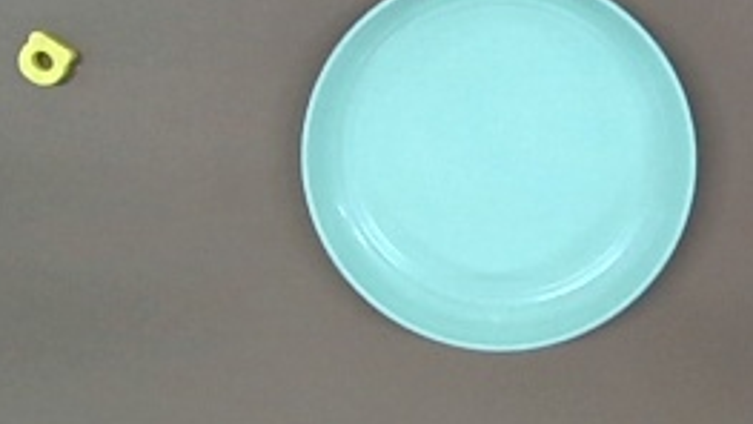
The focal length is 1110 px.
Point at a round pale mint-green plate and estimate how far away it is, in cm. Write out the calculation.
Position in the image: (496, 130)
Endpoints: (360, 20), (638, 297)
Apparent span = √((638 − 360)² + (297 − 20)²) = 392 px
Physical span ≈ 19.9 cm
Distance = focal length × physical span / apparent span = 1110 × 19.9 / 392 = 56.3 cm
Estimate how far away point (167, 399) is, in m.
0.608
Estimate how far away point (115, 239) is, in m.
0.595
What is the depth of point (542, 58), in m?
0.564
